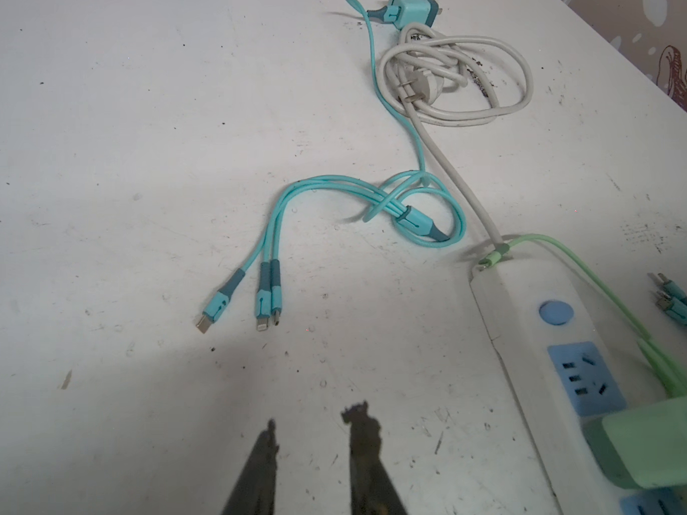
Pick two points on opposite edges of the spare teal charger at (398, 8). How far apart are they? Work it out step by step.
Physical size ~ 7.9 cm
Edge pixels: (367, 12), (438, 4)
Apparent size = sqrt((438 - 367)**2 + (12 - 4)**2) = 71 px
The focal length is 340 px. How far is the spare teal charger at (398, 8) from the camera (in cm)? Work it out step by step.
Depth = focal length * physical size / apparent size = 340 * 7.9 / 71 = 37.8 cm
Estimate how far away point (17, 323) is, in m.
0.170
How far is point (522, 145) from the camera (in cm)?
32.5
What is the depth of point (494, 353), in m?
0.212
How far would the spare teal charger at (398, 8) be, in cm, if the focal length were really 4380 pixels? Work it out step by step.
Depth = focal length * physical size / apparent size = 4380 * 7.9 / 71 = 487.4 cm
